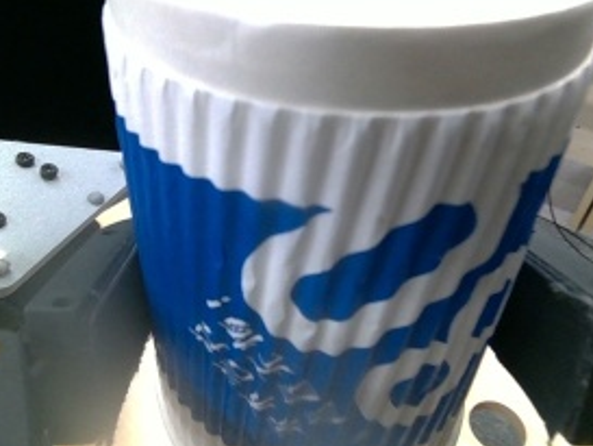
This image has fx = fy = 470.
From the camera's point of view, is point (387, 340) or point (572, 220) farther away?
Point (572, 220).
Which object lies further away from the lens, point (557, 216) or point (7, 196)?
Point (557, 216).
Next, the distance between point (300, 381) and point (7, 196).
9.7 cm.
